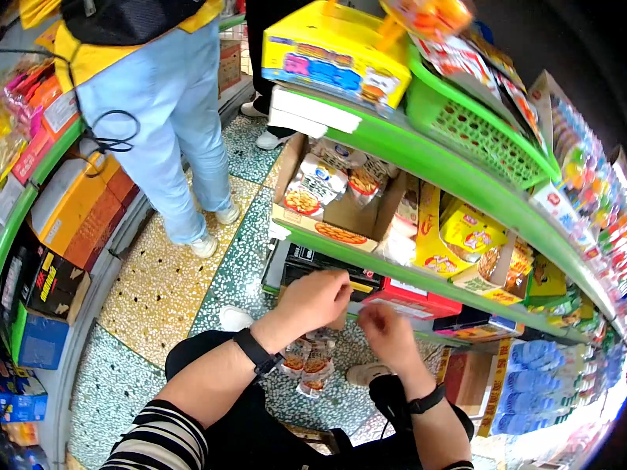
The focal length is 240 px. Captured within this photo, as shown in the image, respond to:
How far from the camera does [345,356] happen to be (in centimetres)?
77.9

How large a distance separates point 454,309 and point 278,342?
1.675 feet

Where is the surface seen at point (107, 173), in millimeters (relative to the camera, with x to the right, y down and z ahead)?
(-628, -191, 518)

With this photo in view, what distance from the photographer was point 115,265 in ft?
2.23

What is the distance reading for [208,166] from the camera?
0.62m

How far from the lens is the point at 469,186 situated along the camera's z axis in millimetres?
218

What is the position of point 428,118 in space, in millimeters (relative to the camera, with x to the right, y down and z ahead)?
(103, -101, 177)

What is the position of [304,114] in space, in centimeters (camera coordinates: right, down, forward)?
(-0.7, -11.0, 20.0)

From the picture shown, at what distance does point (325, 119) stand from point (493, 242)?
0.33 meters

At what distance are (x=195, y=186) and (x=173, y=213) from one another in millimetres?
164

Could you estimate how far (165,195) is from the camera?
1.662 ft

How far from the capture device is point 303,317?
0.31 m

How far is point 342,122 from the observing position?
20.1 cm

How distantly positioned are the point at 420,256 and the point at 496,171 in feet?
0.83

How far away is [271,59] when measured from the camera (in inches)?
6.49

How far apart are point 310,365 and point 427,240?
1.769 feet

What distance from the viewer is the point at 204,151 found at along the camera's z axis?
1.810ft

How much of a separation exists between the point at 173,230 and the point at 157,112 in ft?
1.32
